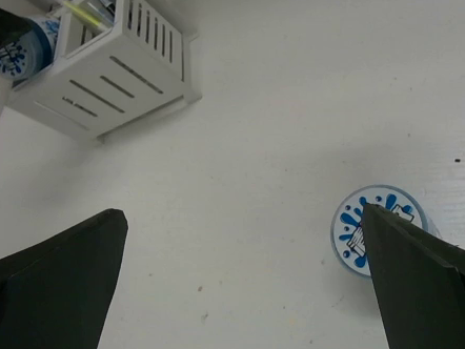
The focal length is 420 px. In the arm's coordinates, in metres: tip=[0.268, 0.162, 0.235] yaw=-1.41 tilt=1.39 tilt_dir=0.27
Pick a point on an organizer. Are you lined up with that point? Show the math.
Organizer: at (115, 74)
Where the gripper would land if it went straight down: (397, 299)
Offset right in the image: about -0.226 m
Offset up in the image: about 0.234 m
Image right, in the arm's axes = (cos(yaw), sin(yaw)) = (cos(-1.41), sin(-1.41)) = (0.160, -0.987)
Image up, in the arm's axes = (-sin(yaw), cos(yaw)) = (0.987, 0.160)
Move = offset right * image right + offset up * image up = -0.226 * (0.160, -0.987) + 0.234 * (0.987, 0.160) = (0.195, 0.261) m
Goal = tip + move = (0.268, 0.162) + (0.195, 0.261) = (0.463, 0.423) m
Length of the move = sqrt(0.195^2 + 0.261^2) = 0.326 m
Lined up (within 0.02 m)? 0.326 >= 0.02, so no
